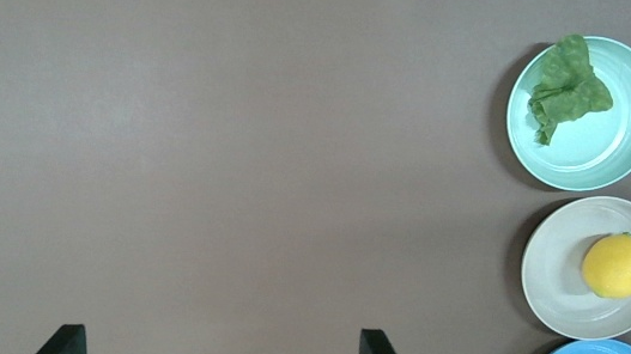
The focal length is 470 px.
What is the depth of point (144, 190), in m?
0.626
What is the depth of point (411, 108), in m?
0.614
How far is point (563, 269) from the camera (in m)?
0.625
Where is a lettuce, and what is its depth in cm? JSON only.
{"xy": [570, 86], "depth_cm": 57.8}
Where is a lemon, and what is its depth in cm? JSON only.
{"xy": [610, 266], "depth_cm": 57.6}
